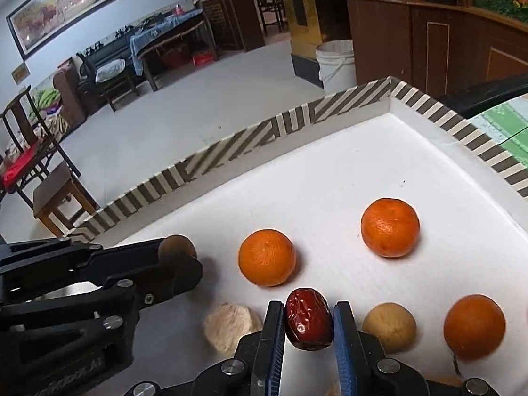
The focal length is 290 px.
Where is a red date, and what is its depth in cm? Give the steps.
Pixel: (307, 314)
Opposite edges: (308, 288), (308, 350)
Span in the image = 350 - 288 = 62 px
True span ≈ 2.6 cm
Distance = focal length · true span / span in the image = 290 · 2.6 / 62 = 12.2 cm
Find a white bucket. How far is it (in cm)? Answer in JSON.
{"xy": [333, 54], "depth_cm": 148.0}
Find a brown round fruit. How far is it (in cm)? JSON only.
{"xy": [475, 322], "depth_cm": 10.6}
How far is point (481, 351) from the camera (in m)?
0.104
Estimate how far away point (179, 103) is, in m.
2.296
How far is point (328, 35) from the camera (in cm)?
157.9
